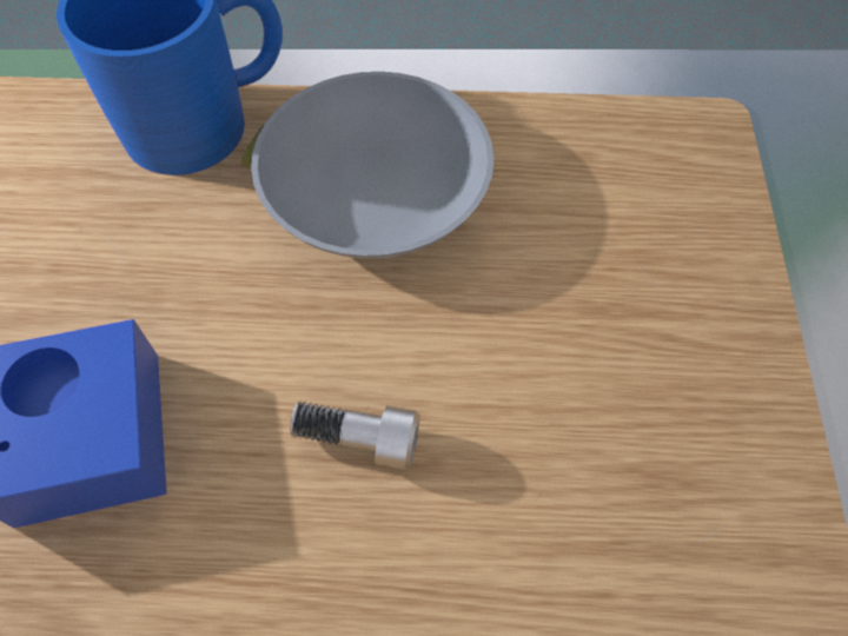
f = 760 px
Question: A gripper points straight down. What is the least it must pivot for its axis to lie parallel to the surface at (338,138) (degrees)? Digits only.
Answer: 59

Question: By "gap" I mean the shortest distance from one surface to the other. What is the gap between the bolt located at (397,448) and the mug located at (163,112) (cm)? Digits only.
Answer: 15

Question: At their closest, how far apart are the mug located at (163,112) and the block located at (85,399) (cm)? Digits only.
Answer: 11

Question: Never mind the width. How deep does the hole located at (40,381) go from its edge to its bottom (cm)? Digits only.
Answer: 1

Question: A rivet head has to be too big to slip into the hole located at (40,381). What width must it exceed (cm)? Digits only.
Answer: 3

